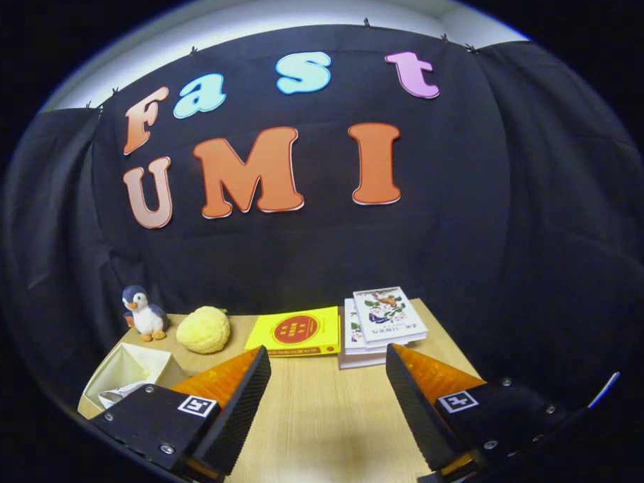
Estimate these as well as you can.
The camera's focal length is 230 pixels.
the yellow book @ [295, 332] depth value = 22.1in
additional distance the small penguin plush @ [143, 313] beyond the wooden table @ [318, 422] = 9.9in
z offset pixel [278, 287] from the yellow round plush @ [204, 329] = 10.9in
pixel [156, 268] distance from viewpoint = 32.0in
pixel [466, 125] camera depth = 23.5in
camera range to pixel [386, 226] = 29.0in
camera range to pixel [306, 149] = 26.7in
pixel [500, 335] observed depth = 26.1in
